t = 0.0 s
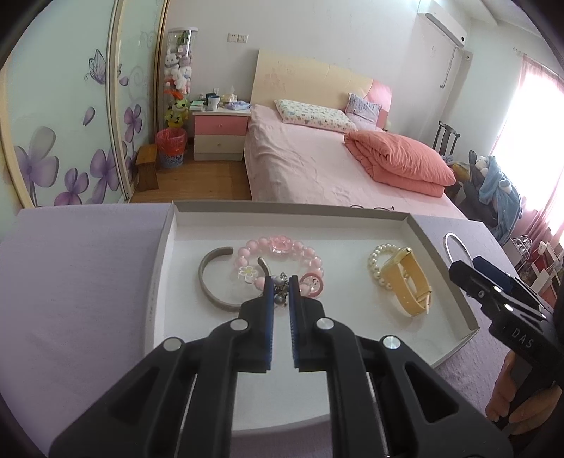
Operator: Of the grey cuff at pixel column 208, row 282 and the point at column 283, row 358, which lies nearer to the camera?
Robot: The point at column 283, row 358.
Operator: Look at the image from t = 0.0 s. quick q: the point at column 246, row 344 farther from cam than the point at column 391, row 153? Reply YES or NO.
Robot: NO.
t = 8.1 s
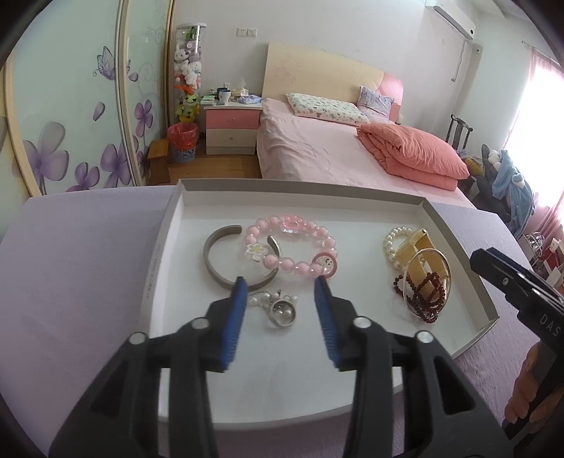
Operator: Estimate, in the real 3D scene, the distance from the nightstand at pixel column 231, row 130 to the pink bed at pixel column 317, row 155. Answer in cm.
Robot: About 92.3 centimeters.
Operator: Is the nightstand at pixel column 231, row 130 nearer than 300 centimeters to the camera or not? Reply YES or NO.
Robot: YES.
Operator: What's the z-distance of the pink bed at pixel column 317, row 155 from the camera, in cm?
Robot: About 105.0 centimeters.
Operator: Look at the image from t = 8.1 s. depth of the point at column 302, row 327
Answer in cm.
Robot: About 15.1 centimeters.
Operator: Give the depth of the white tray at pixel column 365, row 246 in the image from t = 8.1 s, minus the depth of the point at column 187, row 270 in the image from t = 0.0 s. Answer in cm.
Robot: 3.3 centimeters.
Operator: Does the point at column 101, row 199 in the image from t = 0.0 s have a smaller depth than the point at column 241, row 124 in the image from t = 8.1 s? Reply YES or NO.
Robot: YES.
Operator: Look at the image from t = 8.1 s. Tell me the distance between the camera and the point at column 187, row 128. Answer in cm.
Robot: About 154.1 centimeters.
